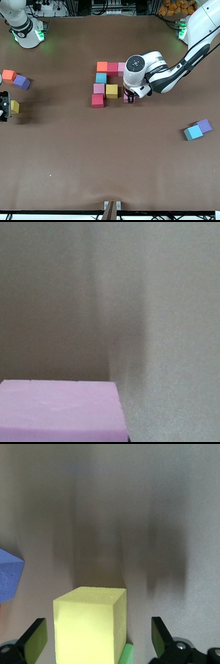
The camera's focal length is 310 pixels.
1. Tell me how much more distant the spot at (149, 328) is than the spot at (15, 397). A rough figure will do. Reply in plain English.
I'd say 0.04 m.
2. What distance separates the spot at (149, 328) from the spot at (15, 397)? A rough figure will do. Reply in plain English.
Straight line: 0.09 m.
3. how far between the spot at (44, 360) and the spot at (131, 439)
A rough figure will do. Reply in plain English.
Roughly 0.07 m.
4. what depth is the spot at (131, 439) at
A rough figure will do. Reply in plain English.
That's 0.19 m.
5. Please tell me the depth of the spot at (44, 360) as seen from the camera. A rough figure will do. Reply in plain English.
Looks like 0.19 m.
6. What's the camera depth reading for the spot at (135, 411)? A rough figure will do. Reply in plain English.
About 0.19 m.
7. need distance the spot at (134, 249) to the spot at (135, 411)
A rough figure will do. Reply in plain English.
Estimated: 0.10 m.
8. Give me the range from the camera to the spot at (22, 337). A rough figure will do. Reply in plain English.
Its depth is about 0.18 m.
